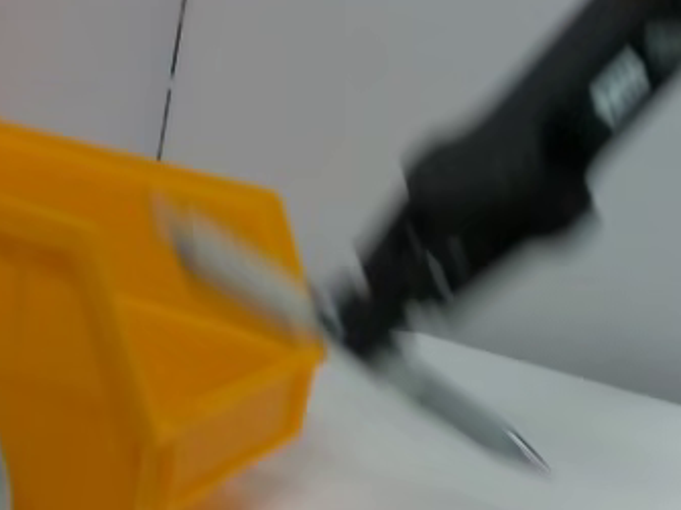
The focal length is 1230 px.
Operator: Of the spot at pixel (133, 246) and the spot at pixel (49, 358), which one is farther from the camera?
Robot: the spot at pixel (133, 246)
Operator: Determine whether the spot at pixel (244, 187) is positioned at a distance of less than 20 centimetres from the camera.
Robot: no
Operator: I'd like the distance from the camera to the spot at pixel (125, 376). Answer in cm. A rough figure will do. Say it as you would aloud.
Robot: thirty-nine centimetres
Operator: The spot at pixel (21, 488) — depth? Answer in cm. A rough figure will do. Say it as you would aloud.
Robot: forty-two centimetres
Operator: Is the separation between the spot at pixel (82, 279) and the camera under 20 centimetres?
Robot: no
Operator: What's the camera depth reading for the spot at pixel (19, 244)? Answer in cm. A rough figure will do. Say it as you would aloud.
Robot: forty centimetres
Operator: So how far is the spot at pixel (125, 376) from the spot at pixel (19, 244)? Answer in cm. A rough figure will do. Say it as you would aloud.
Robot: five centimetres
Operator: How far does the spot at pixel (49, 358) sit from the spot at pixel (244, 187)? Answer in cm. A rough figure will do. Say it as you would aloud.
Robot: thirteen centimetres
